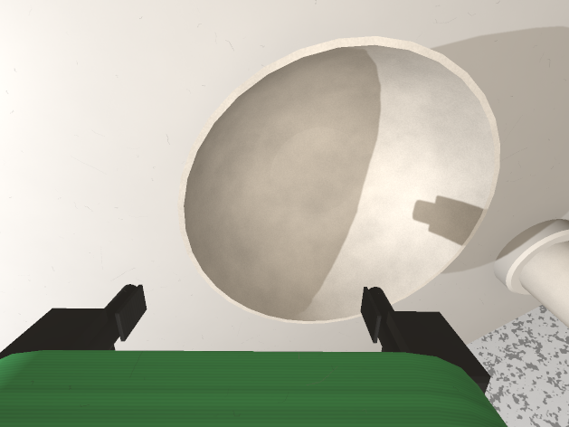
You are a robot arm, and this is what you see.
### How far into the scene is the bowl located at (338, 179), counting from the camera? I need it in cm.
roughly 21.7 centimetres

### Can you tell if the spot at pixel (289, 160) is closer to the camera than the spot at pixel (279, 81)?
no

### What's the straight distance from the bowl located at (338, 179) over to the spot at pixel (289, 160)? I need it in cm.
roughly 4.3 centimetres

